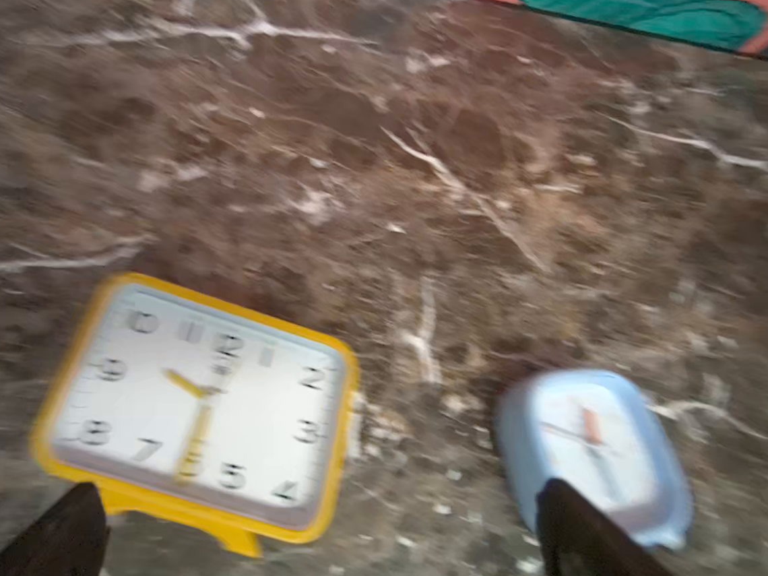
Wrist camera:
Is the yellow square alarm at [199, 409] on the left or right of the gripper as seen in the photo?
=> left
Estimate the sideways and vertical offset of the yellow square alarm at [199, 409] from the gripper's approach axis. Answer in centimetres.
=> left 6.2 centimetres; down 9.0 centimetres
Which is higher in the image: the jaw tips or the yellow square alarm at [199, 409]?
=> the yellow square alarm at [199, 409]
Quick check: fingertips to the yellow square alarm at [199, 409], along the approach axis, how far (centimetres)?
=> 11.5 centimetres
